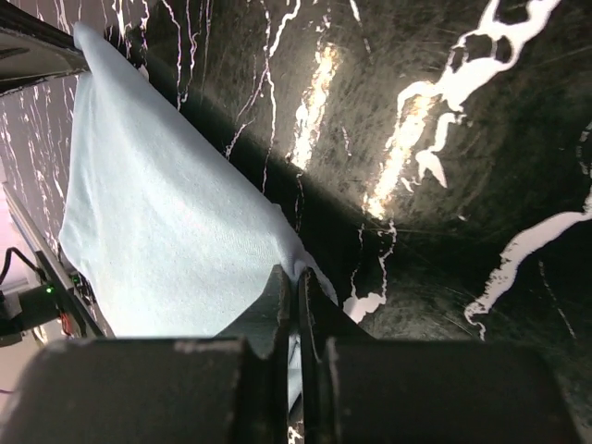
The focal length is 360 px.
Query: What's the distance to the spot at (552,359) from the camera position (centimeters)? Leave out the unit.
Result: 3.3
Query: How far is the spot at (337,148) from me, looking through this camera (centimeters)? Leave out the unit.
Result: 13.9
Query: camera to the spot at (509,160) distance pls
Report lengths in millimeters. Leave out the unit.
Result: 100
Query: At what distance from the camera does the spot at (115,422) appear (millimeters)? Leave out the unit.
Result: 30
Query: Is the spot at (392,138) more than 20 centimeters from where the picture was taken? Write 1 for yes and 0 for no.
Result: 0
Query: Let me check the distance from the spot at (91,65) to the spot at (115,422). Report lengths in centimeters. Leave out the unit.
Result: 26.5
